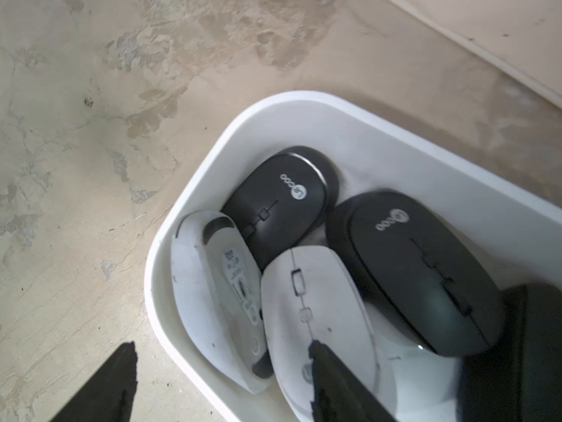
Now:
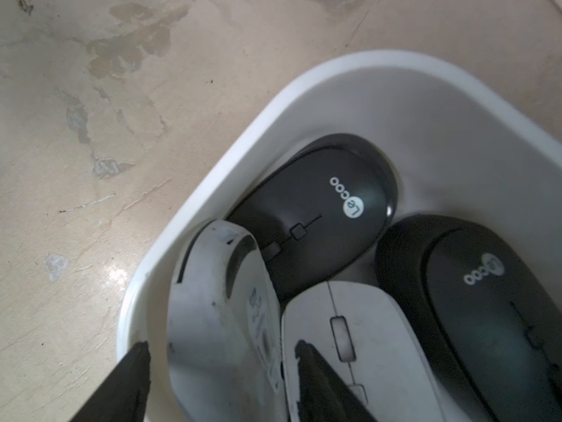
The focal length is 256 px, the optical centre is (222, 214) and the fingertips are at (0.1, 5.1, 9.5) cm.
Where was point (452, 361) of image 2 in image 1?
[372, 284]
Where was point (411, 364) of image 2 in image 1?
[343, 290]
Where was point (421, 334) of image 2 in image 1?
[353, 271]
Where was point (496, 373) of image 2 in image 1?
[406, 290]
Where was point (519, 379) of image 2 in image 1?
[421, 290]
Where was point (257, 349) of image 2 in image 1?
[232, 286]
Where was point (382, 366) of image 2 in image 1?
[324, 295]
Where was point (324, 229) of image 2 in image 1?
[281, 210]
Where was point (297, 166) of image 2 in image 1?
[259, 171]
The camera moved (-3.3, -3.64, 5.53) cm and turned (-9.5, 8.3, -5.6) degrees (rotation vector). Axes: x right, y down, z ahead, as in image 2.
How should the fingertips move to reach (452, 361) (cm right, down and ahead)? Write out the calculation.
Match in image 1: (372, 284)
Lens distortion: small
Corrected for the turn = (372, 284) rotated by (9.5, -8.3, 5.6) degrees = (317, 248)
Disparity in x = 317 - 452 = -135 px
Pixels from centre = 317 - 222 = 95 px
Depth = (focal length * move right - pixels from centre * move ahead) / disparity = (256 * (-3.3) - 95 * 5.53) / (-135) = (-844.8 - 525.35) / (-135) = -1370.15 / (-135) = 10.1 cm
Right of the camera ~ 9.1 cm
Down from the camera ~ 5.4 cm
Offset = (right, down, depth) - fingertips = (9.1, 5.4, 10.1) - (0.1, 5.1, 9.5) = (9.0, 0.3, 0.6) cm
Between the fingers? no
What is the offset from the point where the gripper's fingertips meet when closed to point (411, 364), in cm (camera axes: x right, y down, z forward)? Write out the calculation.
Match in image 1: (343, 290)
Lens distortion: small
Corrected for the turn = (343, 290) rotated by (9.5, -8.3, 5.6) degrees = (292, 251)
Disparity in x = 292 - 411 = -119 px
Pixels from centre = 292 - 222 = 70 px
Depth = (focal length * move right - pixels from centre * move ahead) / disparity = (256 * (-3.3) - 70 * 5.53) / (-119) = (-844.8 - 387.1) / (-119) = -1231.9 / (-119) = 10.4 cm
Right of the camera ~ 7.7 cm
Down from the camera ~ 5.7 cm
Offset = (right, down, depth) - fingertips = (7.7, 5.7, 10.4) - (0.1, 5.1, 9.5) = (7.6, 0.6, 0.9) cm
Between the fingers? no
